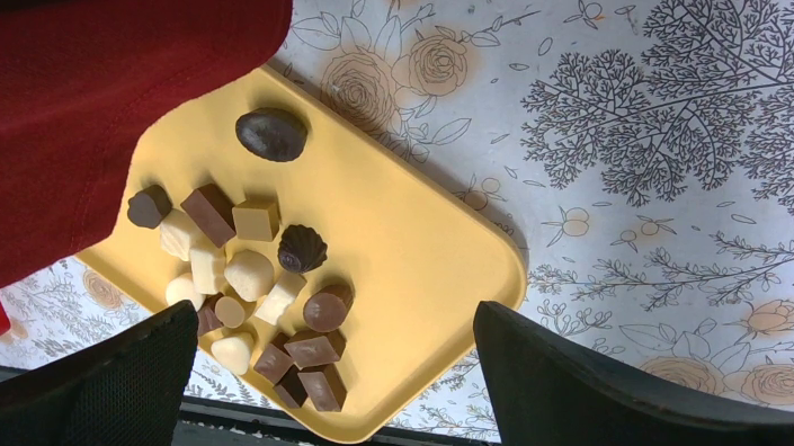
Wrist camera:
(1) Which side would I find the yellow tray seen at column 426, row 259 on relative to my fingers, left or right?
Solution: Right
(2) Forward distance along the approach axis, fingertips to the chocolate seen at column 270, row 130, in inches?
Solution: 4.6 in
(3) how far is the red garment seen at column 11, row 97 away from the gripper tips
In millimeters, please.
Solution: 97 mm
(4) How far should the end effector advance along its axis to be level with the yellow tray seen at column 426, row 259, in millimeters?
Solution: 84 mm
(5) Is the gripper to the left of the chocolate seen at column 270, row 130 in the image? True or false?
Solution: False
